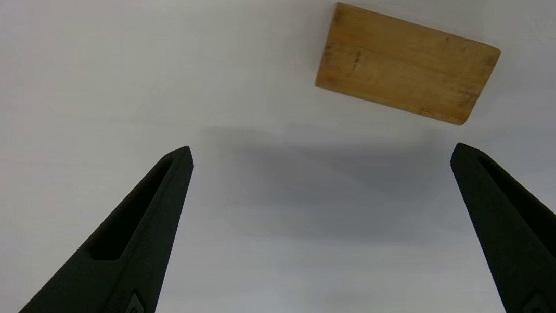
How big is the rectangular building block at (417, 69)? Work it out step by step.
Real size ≈ 6.6 cm
Edges: (325, 43), (483, 88)
Apparent size = √((483 − 325)² + (88 − 43)²) = 164 px
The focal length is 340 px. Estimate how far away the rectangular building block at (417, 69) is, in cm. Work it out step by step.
Distance = focal length × real size ÷ apparent size = 340 × 6.6 ÷ 164 = 13.7 cm
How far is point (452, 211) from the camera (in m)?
0.181
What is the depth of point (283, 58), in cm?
15.3
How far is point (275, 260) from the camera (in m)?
0.201
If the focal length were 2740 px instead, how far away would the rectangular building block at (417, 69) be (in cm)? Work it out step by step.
Distance = focal length × real size ÷ apparent size = 2740 × 6.6 ÷ 164 = 110.3 cm
